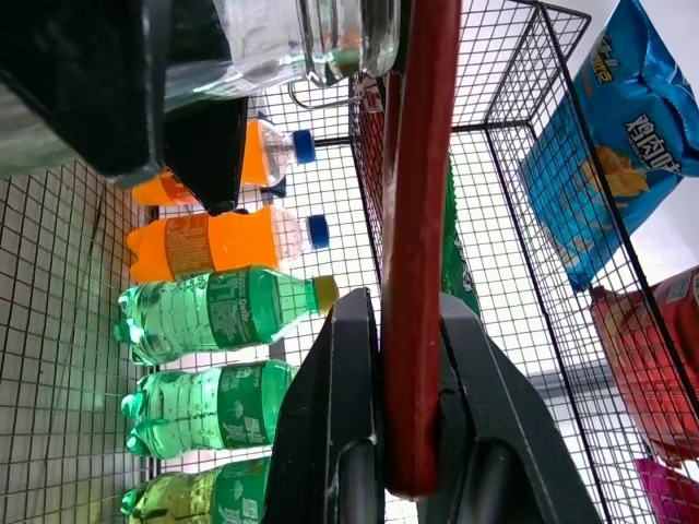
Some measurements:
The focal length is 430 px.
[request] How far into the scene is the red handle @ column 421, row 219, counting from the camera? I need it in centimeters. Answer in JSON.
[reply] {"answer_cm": 5.8}
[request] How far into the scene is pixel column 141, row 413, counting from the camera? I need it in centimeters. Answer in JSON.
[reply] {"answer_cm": 31.5}
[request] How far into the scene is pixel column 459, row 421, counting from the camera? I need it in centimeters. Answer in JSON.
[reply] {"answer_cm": 6.1}
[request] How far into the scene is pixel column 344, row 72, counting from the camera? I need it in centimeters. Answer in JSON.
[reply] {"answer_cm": 8.3}
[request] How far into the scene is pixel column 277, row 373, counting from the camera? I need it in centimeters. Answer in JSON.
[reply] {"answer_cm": 31.8}
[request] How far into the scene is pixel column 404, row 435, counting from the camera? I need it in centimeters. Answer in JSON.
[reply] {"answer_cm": 6.2}
